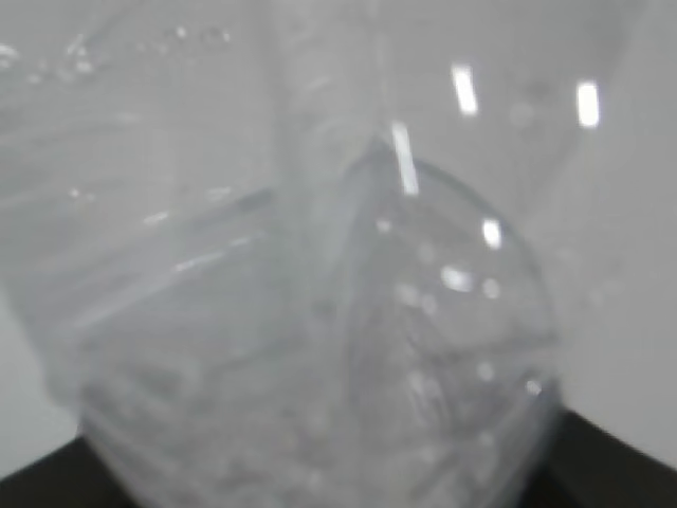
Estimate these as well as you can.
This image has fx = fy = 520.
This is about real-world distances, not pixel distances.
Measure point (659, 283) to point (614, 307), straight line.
Close to 25 mm.
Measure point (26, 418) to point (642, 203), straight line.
Close to 385 mm.
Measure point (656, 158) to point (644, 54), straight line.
Close to 63 mm.
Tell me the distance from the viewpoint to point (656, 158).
Looks like 279 mm.
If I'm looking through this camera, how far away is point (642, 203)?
The camera is 276 mm from point (642, 203).
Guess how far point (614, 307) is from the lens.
The camera is 265 mm from point (614, 307).
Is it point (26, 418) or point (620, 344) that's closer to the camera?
Point (620, 344) sits closer.
